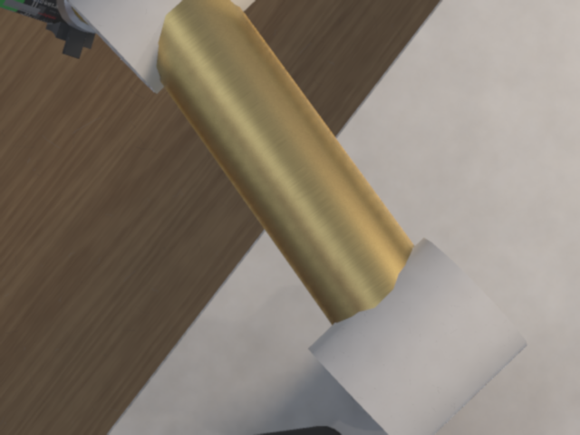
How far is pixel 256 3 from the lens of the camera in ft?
8.264

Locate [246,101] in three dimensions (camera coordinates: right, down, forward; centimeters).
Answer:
(-2.9, -7.8, 125.5)

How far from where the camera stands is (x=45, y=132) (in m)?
2.511

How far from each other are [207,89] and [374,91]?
1.928 ft

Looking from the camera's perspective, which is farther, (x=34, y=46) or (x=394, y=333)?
(x=34, y=46)

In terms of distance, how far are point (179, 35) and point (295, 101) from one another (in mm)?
92

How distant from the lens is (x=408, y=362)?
1185 millimetres

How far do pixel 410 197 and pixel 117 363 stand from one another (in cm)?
78.6

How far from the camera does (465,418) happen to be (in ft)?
5.976

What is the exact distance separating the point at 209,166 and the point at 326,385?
740 mm

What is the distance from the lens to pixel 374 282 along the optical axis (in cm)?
121.1

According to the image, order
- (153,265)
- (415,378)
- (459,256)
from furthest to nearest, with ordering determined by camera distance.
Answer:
(153,265) > (459,256) > (415,378)

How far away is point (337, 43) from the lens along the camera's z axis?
8.257ft

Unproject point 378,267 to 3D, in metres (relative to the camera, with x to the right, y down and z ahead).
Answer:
(0.058, 0.033, 1.213)

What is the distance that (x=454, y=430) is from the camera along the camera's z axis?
5.975ft

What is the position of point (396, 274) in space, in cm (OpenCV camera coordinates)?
(7.0, 3.7, 121.4)

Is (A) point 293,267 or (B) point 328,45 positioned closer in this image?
(A) point 293,267

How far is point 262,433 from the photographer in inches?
71.56

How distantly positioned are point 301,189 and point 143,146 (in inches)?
51.00

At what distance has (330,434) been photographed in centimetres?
181.1

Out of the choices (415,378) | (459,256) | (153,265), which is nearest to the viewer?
(415,378)

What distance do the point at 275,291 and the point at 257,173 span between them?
0.588 meters
